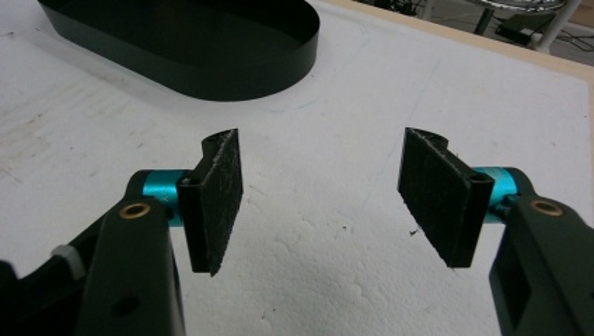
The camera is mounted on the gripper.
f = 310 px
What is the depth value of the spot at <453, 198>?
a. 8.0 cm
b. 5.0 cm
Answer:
a.
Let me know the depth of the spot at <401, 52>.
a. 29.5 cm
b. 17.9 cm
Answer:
a.
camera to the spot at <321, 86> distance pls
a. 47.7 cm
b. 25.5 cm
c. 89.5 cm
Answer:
b.
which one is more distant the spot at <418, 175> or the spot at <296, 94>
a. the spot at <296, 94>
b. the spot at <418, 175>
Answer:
a.
